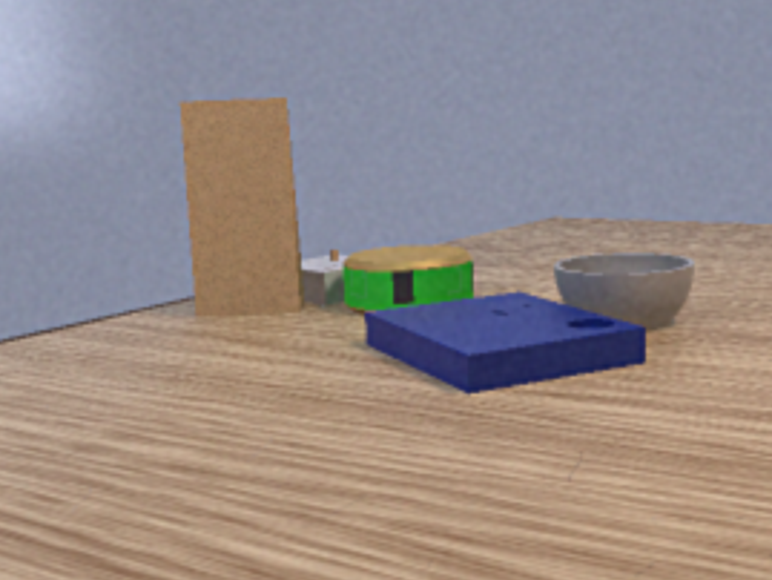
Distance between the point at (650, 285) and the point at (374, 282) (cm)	18 cm
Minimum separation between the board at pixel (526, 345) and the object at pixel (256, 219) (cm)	12 cm
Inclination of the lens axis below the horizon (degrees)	10°
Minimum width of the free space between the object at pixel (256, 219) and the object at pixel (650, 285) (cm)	18 cm
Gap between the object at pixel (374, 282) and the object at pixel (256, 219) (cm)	3 cm
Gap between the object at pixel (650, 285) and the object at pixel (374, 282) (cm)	7 cm
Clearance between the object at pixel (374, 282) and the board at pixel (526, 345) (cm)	5 cm
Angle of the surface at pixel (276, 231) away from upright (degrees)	0°
